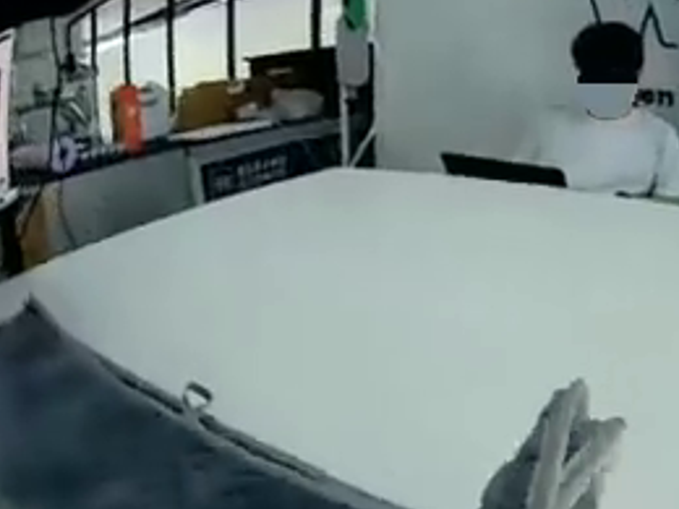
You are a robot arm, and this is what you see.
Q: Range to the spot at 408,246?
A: 28.1 in.
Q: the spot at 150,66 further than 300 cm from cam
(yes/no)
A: Yes.
